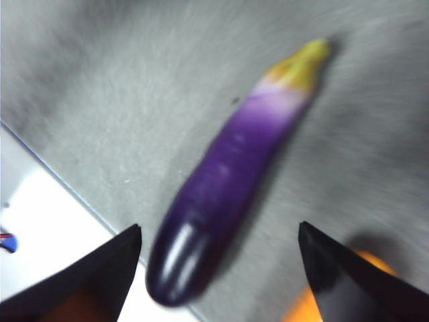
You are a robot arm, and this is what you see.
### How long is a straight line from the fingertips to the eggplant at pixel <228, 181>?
The fingertips are 2.6 in from the eggplant at pixel <228, 181>.

